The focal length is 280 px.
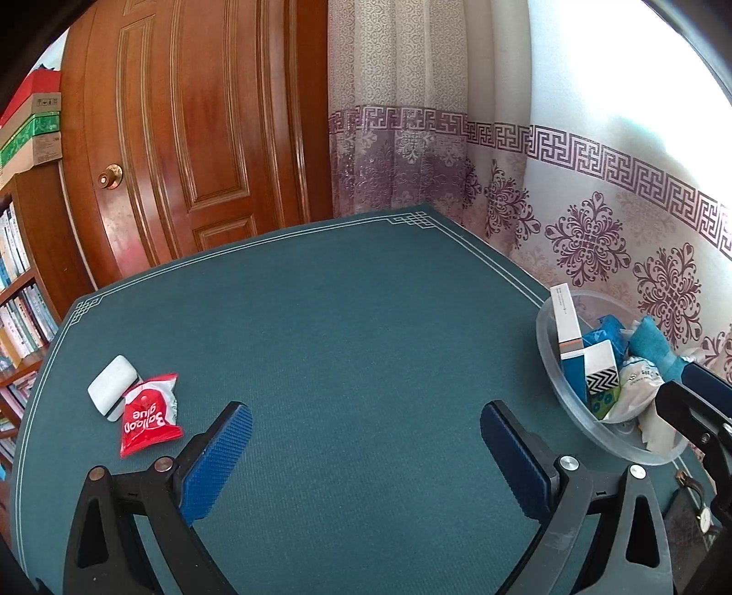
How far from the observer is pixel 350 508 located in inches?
5.99

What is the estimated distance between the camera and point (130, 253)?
0.603 metres

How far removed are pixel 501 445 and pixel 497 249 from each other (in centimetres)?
44.6

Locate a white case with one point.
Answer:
(112,387)

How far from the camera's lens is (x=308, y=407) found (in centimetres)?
21.2

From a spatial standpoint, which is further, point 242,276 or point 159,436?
point 242,276

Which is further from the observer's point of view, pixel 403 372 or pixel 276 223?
pixel 276 223

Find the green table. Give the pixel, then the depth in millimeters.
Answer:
[348,321], 288 millimeters

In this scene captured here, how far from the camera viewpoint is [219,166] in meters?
0.613

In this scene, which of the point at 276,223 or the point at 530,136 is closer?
the point at 530,136

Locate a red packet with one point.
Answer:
(150,414)

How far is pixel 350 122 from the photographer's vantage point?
17.00 inches

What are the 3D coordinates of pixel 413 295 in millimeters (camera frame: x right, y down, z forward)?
(52, -30, 320)

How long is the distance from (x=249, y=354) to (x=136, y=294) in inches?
10.90

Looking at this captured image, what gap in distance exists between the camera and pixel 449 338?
0.267m

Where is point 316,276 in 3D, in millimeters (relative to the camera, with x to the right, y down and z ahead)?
(-66, -57, 351)

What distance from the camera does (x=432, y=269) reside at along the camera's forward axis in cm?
36.1

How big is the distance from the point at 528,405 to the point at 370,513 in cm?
15.3

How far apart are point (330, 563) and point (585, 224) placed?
0.457 metres

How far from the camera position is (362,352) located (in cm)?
25.6
